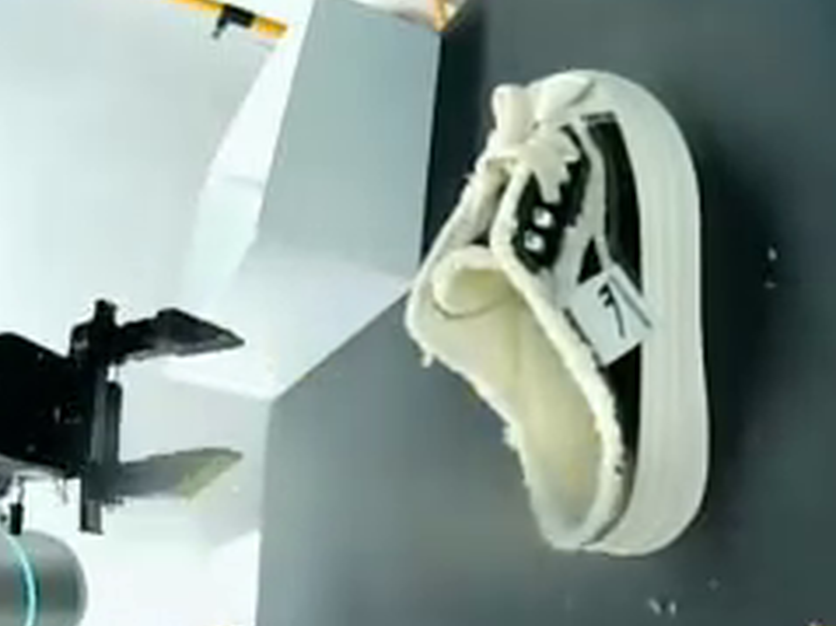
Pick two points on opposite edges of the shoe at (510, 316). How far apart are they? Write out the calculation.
Physical span ≈ 13.8 cm
Opposite edges: (403, 321), (700, 309)
Span in the image = √((700 - 403)² + (321 - 309)²) = 297 px
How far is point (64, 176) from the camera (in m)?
1.53
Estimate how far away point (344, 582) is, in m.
0.60
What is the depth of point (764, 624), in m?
0.27
